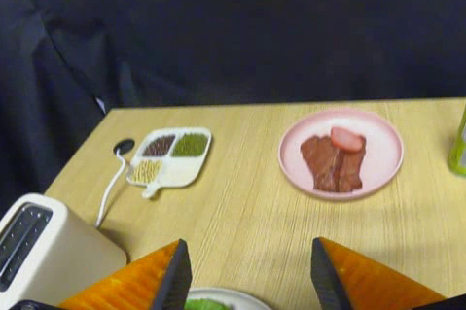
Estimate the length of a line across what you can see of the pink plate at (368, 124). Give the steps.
Real size ≈ 20.4 cm
Edge pixels: (278, 154), (402, 154)
Size in the image = 402 − 278 = 124 px
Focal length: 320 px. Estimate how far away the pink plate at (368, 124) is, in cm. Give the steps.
Depth = focal length × real size ÷ size in the image = 320 × 20.4 ÷ 124 = 52.6 cm
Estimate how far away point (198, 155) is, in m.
0.570
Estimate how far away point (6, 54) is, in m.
0.773
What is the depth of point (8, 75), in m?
0.791
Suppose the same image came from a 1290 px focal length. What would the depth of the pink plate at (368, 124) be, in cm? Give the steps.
Depth = focal length × real size ÷ size in the image = 1290 × 20.4 ÷ 124 = 212.2 cm
